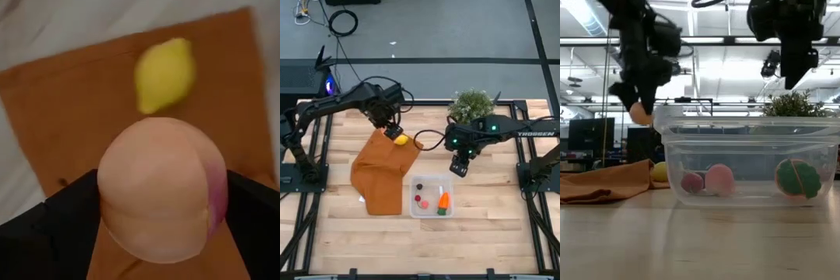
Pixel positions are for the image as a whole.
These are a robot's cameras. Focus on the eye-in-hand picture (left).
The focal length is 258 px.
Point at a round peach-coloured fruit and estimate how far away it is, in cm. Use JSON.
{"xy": [162, 189], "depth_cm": 8.1}
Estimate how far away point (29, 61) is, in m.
0.211
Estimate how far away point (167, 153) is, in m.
0.083
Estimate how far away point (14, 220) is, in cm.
6.4
